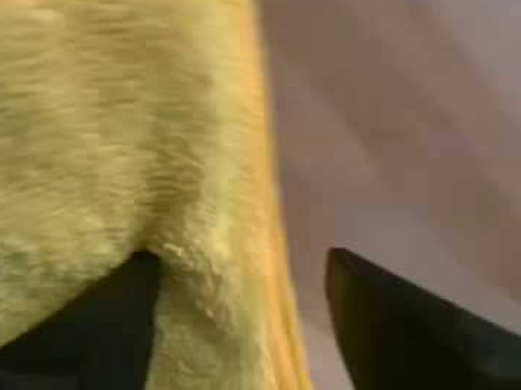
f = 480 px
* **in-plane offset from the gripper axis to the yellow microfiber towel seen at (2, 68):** Left 4.7 centimetres, up 4.6 centimetres
